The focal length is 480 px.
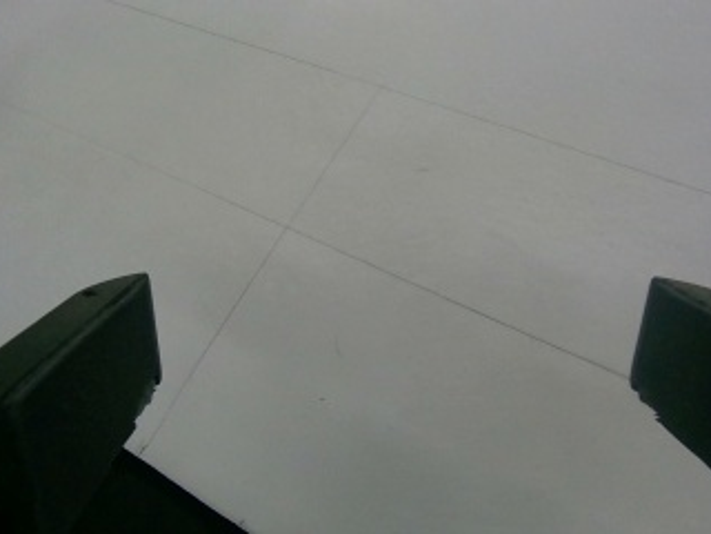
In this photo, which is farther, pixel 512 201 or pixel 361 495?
pixel 512 201

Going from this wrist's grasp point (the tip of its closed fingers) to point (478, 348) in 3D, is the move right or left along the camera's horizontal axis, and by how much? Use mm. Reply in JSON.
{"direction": "right", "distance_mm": 40}

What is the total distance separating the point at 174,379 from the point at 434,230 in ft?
0.41

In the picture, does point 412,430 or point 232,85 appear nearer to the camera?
point 412,430

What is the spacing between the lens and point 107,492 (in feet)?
0.58

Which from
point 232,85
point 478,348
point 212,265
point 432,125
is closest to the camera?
point 478,348

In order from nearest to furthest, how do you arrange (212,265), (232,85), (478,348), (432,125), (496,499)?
(496,499), (478,348), (212,265), (432,125), (232,85)

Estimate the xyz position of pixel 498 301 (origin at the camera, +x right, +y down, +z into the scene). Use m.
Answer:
(0.057, 0.014, 0.194)

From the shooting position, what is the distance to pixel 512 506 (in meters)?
0.16

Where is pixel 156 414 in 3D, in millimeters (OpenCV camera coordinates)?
(-77, 58, 186)

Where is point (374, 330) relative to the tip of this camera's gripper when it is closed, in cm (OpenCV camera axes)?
(0.0, 1.9, 8.1)

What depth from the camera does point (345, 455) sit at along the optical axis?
0.573 feet

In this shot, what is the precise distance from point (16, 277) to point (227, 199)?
0.337 ft

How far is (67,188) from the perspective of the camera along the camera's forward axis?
238mm

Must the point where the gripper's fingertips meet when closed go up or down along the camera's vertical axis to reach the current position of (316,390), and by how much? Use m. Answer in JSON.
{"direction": "down", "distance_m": 0.041}

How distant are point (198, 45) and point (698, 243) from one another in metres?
0.27

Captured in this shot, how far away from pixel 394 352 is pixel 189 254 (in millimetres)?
101

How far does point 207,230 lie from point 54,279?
0.239ft

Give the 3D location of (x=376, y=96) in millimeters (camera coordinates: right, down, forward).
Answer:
(11, -87, 246)

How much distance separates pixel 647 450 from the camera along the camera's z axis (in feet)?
0.55

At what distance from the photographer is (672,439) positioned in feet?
0.55

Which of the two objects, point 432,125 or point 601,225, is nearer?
point 601,225

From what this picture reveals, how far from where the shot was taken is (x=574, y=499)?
0.16m

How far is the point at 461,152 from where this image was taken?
0.23m

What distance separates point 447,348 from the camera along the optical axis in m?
0.19

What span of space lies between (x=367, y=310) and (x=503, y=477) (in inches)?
3.06

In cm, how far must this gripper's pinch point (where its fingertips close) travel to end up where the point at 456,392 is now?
8.5
